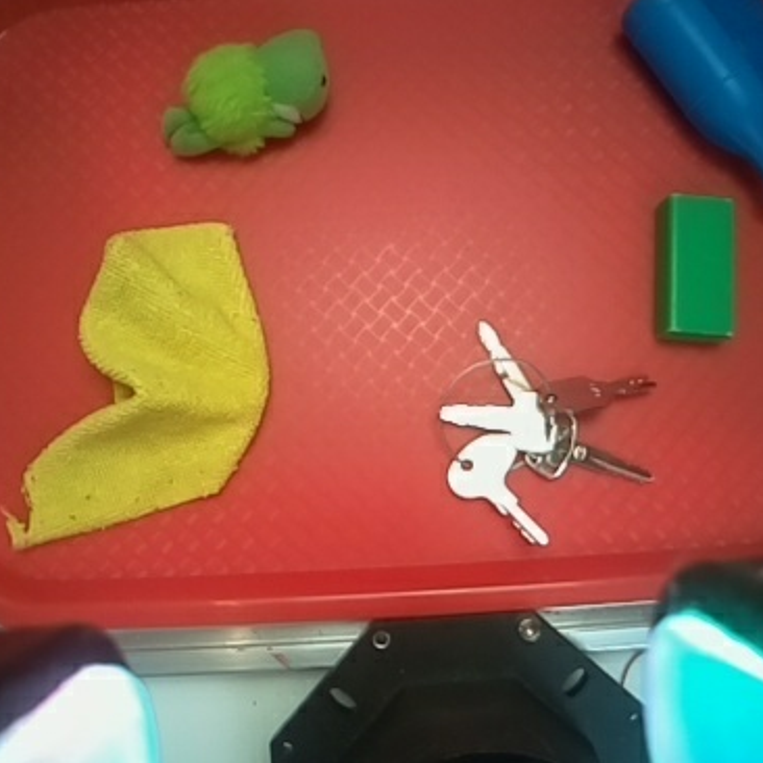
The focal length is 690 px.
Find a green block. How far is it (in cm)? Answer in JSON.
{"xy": [695, 267], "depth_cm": 29.2}
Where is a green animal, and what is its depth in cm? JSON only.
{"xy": [249, 92], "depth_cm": 27.8}
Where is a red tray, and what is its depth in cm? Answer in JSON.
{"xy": [401, 536], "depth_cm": 29.0}
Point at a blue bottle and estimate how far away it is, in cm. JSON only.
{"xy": [722, 57], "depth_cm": 28.7}
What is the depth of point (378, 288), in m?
0.299
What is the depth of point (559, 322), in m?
0.301
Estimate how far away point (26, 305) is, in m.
0.295
